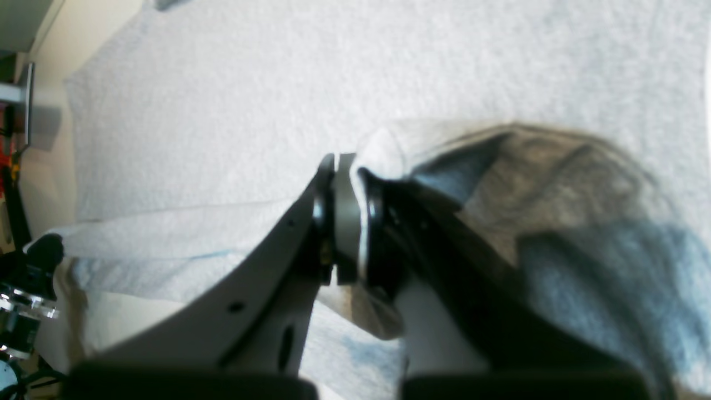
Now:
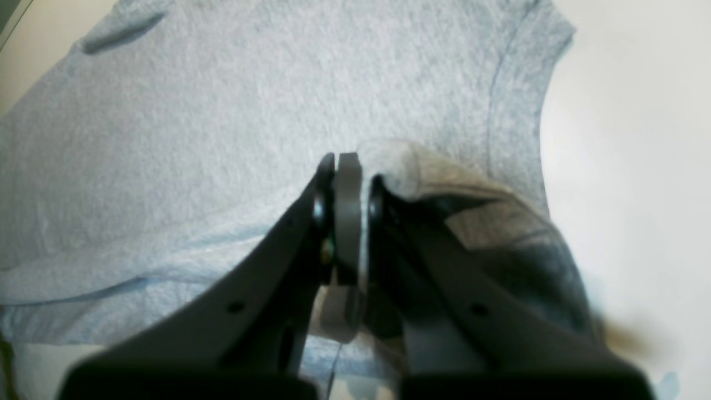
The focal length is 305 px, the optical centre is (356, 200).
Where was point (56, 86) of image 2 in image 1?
[134, 47]
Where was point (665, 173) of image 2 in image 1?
out of view
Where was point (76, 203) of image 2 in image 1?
[156, 161]
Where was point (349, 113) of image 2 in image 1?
[448, 66]
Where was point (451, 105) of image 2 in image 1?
[591, 53]
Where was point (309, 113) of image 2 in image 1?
[397, 67]
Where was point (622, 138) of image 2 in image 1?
out of view
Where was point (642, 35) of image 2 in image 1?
out of view
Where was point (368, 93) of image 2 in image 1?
[474, 41]
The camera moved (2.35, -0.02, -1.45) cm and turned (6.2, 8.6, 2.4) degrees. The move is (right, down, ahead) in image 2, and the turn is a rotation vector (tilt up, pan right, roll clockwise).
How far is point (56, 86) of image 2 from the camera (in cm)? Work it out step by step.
Same point in image 1: (134, 47)
Lens distortion: small
Corrected for the turn = (134, 47) rotated by (-6.2, -8.6, -2.4) degrees = (62, 80)
Disparity in x = 62 − 56 = 6 px, too small to triangulate
Depth by eye ≈ 34.2 cm
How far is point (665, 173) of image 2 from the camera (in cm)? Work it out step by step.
Same point in image 1: out of view, so can't triangulate
Depth by eye ≈ 11.6 cm
